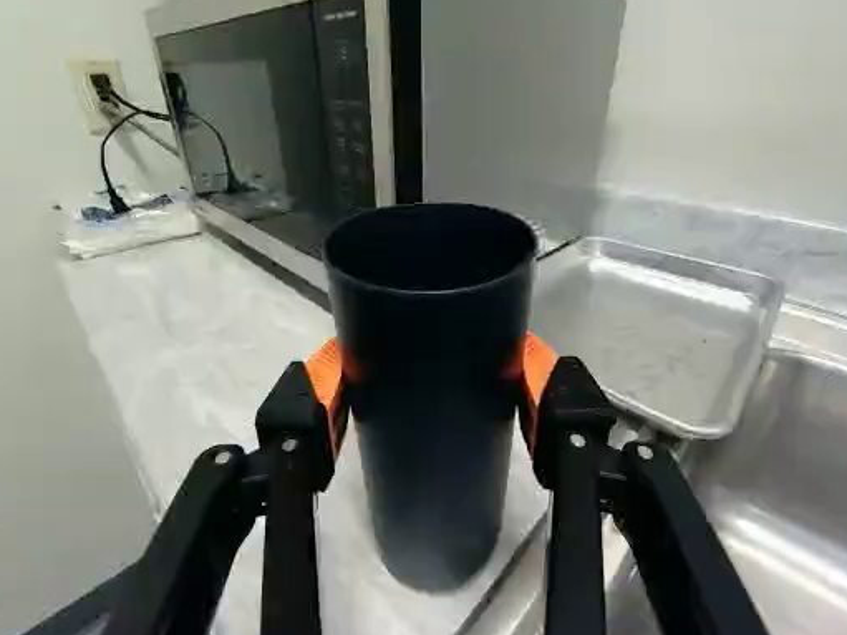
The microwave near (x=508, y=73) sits 34 centimeters from the camera.
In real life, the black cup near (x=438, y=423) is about 18 centimeters long.
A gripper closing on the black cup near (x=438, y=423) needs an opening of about 6 centimeters.
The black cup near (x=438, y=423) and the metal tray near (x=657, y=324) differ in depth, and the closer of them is the black cup.
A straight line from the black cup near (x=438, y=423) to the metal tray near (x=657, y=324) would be 39 centimeters long.
